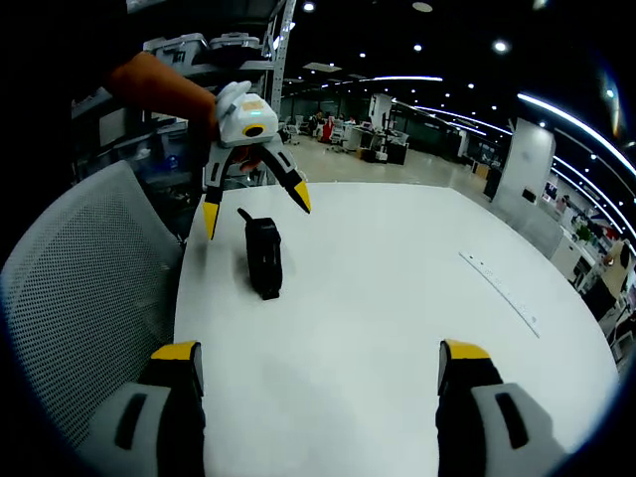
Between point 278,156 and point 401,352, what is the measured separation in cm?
30.9

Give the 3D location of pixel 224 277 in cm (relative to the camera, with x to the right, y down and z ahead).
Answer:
(-14.8, 4.8, 29.6)

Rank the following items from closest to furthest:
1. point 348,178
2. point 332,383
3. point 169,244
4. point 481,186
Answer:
point 332,383
point 169,244
point 348,178
point 481,186

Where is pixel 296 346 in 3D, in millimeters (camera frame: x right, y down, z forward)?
(-28, 116, 224)

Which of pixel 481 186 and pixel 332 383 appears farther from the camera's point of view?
pixel 481 186

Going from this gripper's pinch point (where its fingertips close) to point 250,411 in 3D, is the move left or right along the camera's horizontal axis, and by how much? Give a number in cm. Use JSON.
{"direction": "left", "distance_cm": 7.3}

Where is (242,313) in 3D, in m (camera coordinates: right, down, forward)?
(-0.101, 0.088, 0.250)

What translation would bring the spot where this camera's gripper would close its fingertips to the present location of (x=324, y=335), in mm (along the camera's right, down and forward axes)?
(1, 47, 115)

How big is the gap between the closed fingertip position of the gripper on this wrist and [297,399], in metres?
0.108

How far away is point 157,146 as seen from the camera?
832 millimetres

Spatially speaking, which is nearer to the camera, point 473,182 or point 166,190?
point 166,190

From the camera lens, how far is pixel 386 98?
15.556 feet

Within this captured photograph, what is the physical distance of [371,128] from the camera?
4.543 m

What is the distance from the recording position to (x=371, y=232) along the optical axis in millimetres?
456

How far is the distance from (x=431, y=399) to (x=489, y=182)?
6032 millimetres

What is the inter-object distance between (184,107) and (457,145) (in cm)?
723.8

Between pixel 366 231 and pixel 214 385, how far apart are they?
404 millimetres

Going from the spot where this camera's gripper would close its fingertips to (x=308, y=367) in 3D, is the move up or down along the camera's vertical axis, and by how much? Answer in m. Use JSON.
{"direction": "down", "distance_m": 0.071}

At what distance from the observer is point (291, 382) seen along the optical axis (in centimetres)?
18.7

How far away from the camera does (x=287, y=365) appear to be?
203mm

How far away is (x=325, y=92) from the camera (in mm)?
5283

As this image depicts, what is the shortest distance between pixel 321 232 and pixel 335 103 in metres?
6.709

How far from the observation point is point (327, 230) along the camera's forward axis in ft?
1.449

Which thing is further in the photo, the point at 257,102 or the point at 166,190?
the point at 166,190

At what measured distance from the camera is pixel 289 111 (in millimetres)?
5488

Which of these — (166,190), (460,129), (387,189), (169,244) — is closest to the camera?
(169,244)

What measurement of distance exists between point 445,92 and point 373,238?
21.908 feet
